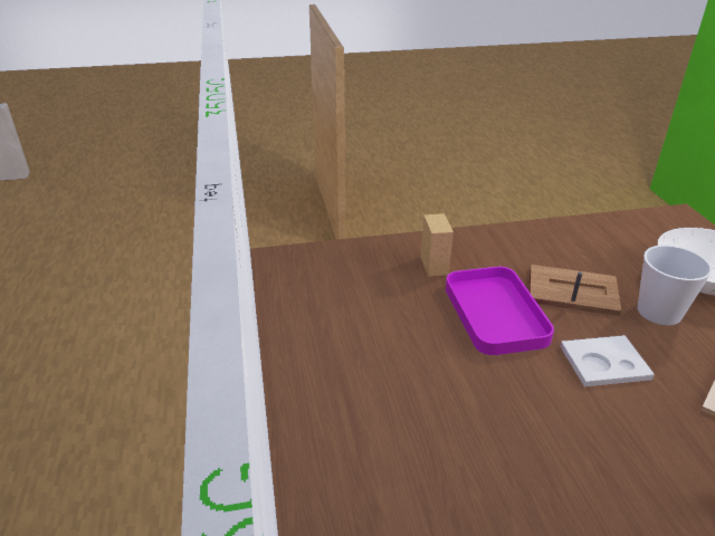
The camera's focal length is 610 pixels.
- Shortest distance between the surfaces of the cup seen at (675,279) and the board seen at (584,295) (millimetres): 27 mm
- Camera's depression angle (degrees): 35 degrees
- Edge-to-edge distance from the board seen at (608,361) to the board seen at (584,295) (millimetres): 59 mm
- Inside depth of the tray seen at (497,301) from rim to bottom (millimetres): 20 mm
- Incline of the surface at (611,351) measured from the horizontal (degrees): 0 degrees
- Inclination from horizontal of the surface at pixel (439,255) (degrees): 90 degrees
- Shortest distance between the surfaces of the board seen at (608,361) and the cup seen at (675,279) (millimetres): 71 mm
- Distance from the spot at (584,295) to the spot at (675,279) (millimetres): 139 mm
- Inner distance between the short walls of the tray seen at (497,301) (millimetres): 174 mm
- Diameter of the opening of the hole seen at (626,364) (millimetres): 21 mm
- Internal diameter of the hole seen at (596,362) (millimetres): 39 mm
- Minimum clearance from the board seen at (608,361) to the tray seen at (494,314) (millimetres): 14 mm
